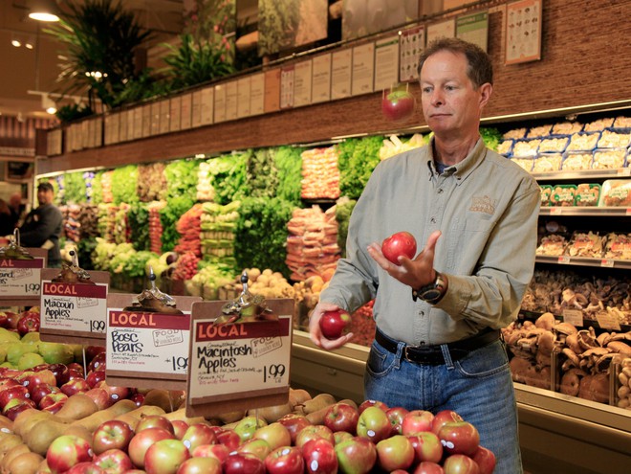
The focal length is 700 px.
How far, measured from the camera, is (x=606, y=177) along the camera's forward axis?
3910 millimetres

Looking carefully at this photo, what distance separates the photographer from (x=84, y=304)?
270cm

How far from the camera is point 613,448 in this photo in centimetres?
300

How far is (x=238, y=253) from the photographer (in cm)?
662

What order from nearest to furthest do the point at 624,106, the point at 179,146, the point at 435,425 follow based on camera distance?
the point at 435,425
the point at 624,106
the point at 179,146

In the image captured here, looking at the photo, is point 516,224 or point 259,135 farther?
point 259,135

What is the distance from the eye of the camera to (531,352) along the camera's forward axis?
359 centimetres

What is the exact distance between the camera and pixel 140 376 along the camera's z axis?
209 cm

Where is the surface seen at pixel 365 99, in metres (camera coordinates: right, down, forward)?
(0.35, -0.97, 4.95)

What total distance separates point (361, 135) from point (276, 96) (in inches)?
41.9

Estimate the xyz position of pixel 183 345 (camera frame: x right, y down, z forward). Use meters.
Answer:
(-0.39, 0.32, 2.07)

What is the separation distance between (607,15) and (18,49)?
13.5 meters

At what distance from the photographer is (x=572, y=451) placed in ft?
10.3

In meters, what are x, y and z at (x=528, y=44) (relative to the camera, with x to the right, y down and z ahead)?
(1.15, -1.04, 3.79)

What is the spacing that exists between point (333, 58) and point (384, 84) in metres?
0.69

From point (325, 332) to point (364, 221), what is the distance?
1.65ft

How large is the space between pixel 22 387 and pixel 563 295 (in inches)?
118

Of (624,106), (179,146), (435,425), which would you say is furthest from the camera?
(179,146)

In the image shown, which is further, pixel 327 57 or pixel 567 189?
pixel 327 57

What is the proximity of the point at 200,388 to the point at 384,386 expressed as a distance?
715 millimetres

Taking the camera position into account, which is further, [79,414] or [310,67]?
[310,67]

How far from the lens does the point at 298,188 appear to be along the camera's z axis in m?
6.04

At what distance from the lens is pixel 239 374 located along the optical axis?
71.9 inches
